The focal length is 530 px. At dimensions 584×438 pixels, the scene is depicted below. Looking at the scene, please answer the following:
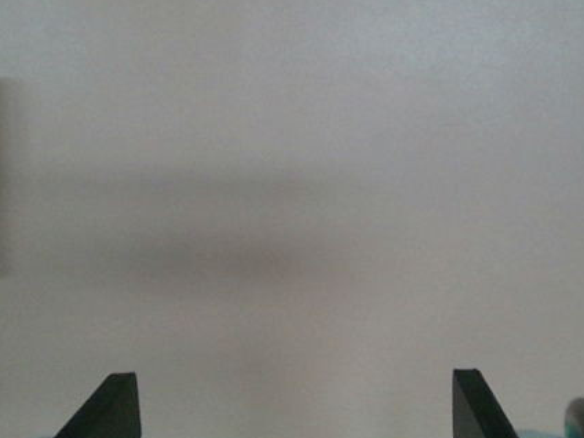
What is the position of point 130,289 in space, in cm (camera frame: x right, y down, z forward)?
(-20.5, 8.9, 70.1)

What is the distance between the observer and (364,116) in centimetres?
62.0

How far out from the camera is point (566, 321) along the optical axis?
65.4cm

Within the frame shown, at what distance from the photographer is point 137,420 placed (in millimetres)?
156

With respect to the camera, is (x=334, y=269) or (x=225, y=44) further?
(x=334, y=269)

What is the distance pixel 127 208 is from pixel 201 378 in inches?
9.49

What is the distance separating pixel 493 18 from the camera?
58.0 centimetres

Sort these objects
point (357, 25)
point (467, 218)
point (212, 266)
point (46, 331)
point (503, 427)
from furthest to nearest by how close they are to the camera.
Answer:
point (46, 331), point (212, 266), point (467, 218), point (357, 25), point (503, 427)

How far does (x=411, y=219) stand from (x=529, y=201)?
0.14 meters

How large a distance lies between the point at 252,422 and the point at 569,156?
52.7 cm

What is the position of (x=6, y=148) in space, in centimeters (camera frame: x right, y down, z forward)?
(-35.0, -8.8, 67.3)

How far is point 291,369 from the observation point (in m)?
0.70

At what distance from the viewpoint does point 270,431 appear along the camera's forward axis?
0.73m

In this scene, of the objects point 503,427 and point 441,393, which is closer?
point 503,427

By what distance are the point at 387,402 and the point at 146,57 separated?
0.53 m

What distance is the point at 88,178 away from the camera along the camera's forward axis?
2.204ft

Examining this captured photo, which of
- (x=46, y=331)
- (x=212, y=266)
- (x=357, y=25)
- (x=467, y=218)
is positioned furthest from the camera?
(x=46, y=331)

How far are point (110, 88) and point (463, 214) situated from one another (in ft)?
1.48

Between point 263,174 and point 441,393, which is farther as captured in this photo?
point 441,393

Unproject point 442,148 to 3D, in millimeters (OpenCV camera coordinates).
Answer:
(179, -84, 619)

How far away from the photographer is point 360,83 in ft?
2.01

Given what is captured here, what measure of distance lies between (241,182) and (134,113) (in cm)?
15.2

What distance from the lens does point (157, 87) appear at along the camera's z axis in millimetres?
637
